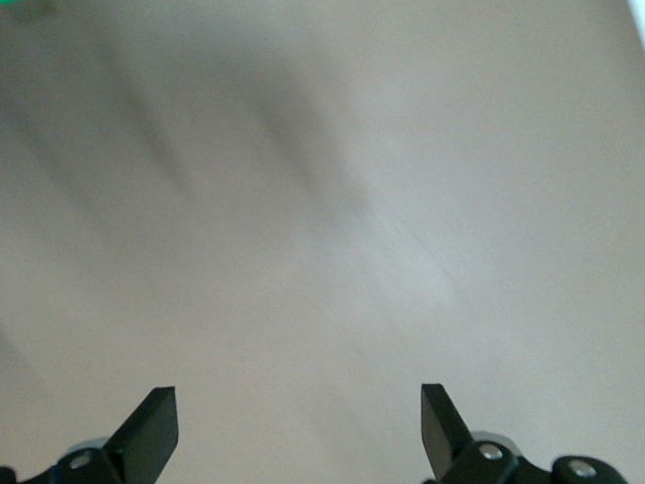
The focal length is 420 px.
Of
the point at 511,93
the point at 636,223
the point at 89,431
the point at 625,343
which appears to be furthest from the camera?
the point at 89,431

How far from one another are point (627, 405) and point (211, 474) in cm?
40.4

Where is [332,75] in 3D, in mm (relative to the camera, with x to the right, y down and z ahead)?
(7, -128, 319)

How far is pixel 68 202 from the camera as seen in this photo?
344mm

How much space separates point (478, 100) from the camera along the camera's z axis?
0.32 metres

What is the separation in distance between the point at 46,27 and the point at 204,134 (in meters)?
0.14

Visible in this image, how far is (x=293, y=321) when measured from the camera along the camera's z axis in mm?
368

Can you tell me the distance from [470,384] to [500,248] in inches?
5.19

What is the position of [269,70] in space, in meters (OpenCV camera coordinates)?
(-0.040, -0.132, 0.319)

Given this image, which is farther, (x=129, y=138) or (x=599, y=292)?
(x=599, y=292)

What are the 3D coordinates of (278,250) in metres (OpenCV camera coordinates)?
(-0.037, 0.007, 0.353)

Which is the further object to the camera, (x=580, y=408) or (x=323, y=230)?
(x=580, y=408)

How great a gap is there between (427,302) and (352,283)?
0.07 m

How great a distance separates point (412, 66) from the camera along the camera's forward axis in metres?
0.32

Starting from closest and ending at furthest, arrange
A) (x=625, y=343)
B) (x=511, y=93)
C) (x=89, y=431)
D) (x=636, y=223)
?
(x=511, y=93) < (x=636, y=223) < (x=625, y=343) < (x=89, y=431)

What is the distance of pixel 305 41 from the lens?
0.31m

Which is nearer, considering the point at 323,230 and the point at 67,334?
the point at 323,230

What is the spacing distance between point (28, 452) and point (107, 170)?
292 millimetres

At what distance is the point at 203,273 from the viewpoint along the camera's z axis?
0.36 m

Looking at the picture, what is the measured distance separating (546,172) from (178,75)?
0.30 m

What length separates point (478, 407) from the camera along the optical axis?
38.8 centimetres

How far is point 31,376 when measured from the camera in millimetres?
383

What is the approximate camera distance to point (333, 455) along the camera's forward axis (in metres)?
0.40
